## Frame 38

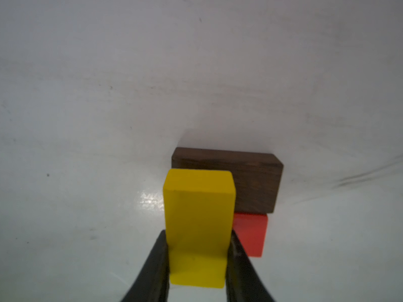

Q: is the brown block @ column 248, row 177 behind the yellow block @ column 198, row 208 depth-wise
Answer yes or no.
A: Yes.
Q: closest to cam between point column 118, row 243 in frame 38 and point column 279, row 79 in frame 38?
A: Point column 279, row 79 in frame 38.
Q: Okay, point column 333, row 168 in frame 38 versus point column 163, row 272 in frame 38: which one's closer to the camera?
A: Point column 163, row 272 in frame 38.
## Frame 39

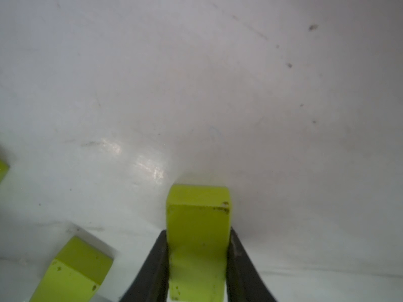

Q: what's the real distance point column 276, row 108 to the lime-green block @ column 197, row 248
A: 7.0 cm.
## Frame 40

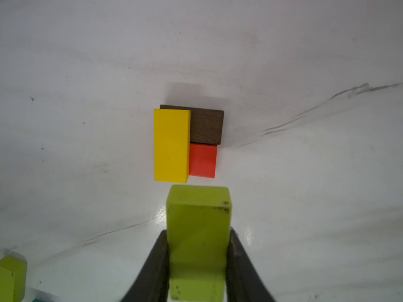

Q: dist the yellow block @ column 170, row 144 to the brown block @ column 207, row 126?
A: 3.7 cm.
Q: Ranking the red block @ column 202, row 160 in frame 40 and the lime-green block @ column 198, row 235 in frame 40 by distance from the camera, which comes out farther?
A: The red block.
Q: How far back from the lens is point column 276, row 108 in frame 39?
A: 7.3 cm.
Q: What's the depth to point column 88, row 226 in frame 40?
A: 20.5 cm.
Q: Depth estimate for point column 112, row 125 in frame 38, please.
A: 10.0 cm.
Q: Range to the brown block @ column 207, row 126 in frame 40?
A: 15.5 cm.
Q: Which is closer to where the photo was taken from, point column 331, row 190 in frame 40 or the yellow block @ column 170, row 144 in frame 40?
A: The yellow block @ column 170, row 144 in frame 40.
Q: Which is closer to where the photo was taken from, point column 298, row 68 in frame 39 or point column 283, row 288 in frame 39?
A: Point column 298, row 68 in frame 39.
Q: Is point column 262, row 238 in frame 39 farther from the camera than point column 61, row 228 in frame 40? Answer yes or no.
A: No.
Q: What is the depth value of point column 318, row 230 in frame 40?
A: 18.2 cm.
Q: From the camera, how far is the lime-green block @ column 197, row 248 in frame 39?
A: 8.1 cm.
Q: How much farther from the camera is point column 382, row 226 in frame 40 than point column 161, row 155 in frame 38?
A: 6.9 cm.
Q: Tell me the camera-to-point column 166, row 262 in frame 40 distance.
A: 8.0 cm.
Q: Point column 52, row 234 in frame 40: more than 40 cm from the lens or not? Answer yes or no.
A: No.
